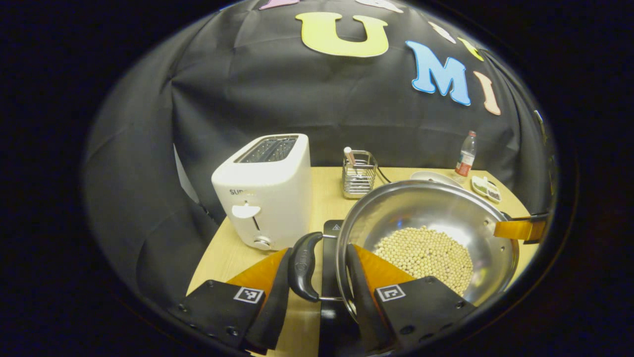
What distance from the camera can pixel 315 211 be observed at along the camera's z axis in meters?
0.376

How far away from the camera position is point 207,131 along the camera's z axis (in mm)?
451

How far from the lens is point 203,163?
0.522m

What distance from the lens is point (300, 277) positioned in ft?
0.313

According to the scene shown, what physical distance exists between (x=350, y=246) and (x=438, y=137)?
0.653 m

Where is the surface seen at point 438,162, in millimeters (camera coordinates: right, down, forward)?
(543, -98, 552)

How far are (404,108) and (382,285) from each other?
1.918 ft

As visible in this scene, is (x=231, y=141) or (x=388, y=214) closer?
(x=388, y=214)

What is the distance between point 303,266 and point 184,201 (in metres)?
0.586

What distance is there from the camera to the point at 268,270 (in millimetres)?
93

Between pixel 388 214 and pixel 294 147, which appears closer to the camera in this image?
pixel 388 214

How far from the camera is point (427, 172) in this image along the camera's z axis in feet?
1.543

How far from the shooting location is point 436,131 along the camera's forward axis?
475 mm

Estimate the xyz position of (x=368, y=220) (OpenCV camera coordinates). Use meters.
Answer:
(0.068, 0.058, 0.194)

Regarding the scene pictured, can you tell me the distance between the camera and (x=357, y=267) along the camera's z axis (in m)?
0.094

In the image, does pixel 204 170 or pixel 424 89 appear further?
pixel 204 170

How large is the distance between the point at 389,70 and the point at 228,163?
22.20 inches

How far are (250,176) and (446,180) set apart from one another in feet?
1.975

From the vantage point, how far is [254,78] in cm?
36.7

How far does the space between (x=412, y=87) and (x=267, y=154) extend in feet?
1.815

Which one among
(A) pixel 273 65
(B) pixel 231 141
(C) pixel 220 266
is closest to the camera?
(C) pixel 220 266

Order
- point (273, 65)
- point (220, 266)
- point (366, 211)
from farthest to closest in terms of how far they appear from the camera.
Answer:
point (273, 65) > point (220, 266) > point (366, 211)

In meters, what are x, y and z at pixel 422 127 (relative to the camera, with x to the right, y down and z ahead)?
(0.405, -0.235, 0.474)
